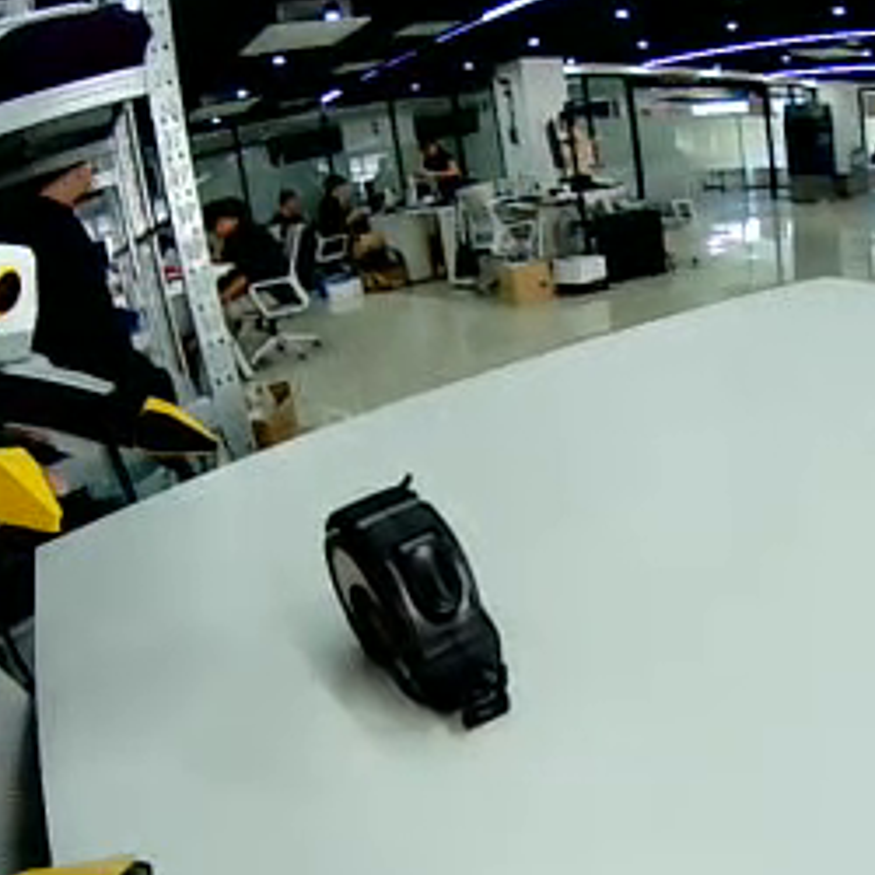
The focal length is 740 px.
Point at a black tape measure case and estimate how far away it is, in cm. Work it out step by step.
Pixel: (400, 572)
Endpoints: (361, 499), (475, 727)
Size in the image = √((475 - 361)² + (727 - 499)²) = 255 px
True size ≈ 11.0 cm
Distance from the camera = focal length × true size / size in the image = 740 × 11.0 / 255 = 31.9 cm
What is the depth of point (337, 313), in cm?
517.4
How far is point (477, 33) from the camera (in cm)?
519.9
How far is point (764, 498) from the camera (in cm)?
45.3
